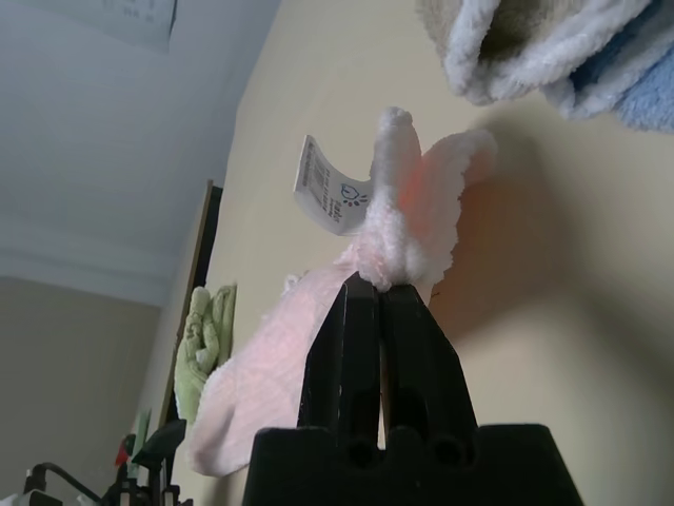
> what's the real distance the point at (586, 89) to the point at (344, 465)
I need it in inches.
approx 4.7 inches
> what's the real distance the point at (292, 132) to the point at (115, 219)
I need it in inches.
approx 69.9 inches
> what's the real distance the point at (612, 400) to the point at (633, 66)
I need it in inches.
approx 3.5 inches
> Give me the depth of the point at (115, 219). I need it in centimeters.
Depth: 202.8 centimeters.
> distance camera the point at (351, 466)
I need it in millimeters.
The depth is 62 millimeters.
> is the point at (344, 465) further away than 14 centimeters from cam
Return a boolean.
false
